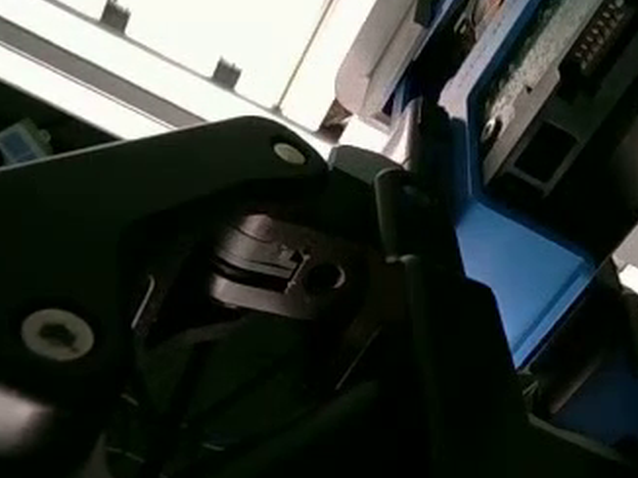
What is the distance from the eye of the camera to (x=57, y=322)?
0.240 ft

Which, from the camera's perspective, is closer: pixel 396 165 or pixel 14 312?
pixel 14 312

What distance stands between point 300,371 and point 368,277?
1.7cm

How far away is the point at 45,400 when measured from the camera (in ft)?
0.219

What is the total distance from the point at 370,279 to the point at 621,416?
3.9cm

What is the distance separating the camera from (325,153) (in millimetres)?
280

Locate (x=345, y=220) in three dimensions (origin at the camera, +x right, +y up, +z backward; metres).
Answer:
(0.004, 0.003, -0.113)

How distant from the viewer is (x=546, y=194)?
119 millimetres

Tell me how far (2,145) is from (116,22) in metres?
1.075

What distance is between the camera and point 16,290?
0.245 ft

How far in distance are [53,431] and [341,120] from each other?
21.7cm

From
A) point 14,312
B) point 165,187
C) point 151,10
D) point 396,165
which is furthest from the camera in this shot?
point 151,10

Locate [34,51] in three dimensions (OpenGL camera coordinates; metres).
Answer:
(-0.096, 0.064, -0.278)

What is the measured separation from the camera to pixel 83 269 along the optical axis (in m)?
0.080

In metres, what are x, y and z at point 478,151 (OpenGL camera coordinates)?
(0.028, 0.015, -0.134)

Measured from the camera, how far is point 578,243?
4.75 inches

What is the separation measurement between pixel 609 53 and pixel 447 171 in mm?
37

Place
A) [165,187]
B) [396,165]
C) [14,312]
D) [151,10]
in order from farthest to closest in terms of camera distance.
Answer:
[151,10], [396,165], [165,187], [14,312]

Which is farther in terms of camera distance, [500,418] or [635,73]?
[635,73]

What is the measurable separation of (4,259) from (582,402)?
8.3 centimetres

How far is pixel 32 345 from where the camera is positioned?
7.0cm

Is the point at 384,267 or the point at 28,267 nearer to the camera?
the point at 28,267

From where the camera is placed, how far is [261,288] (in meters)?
0.109
